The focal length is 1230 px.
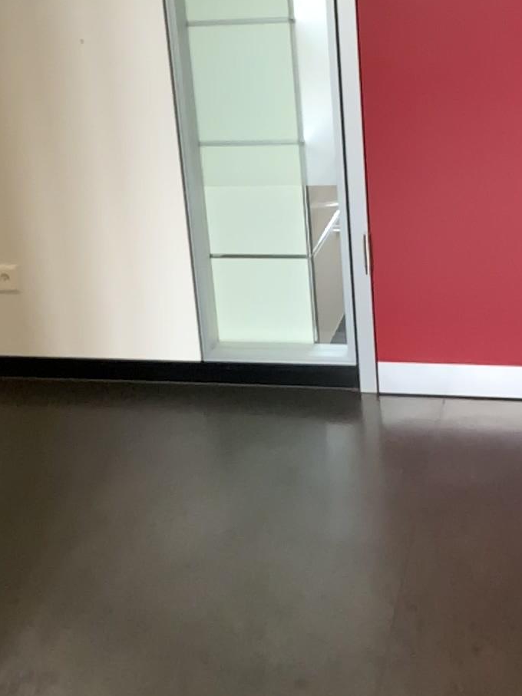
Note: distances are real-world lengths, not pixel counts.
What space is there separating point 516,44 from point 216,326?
48.8 inches

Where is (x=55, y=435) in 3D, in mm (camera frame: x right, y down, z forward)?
(-578, 243, 3506)

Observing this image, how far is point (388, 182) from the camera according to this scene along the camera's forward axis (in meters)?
3.32

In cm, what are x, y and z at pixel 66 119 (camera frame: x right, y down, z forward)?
(-56, -66, 349)

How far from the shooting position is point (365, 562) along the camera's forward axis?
111 inches

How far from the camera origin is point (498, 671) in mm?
2454

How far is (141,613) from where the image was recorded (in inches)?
107

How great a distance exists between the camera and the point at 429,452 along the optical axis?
325cm

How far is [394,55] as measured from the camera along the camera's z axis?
3.17m

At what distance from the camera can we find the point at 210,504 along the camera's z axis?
10.2ft

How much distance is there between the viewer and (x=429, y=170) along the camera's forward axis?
3.28 m

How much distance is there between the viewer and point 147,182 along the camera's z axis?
3502mm

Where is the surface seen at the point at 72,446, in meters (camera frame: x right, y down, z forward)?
(-0.52, 0.27, 3.44)
